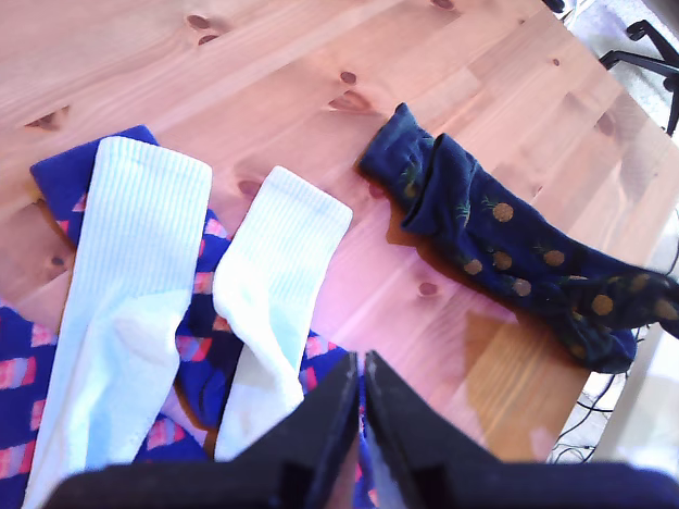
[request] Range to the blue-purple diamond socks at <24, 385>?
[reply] ~246 millimetres.
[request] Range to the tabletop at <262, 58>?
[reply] ~408 millimetres.
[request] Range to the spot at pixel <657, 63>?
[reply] ~2103 millimetres.
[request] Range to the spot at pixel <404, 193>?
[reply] ~390 millimetres.
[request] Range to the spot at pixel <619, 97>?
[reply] ~594 millimetres.
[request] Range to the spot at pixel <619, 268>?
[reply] ~368 millimetres.
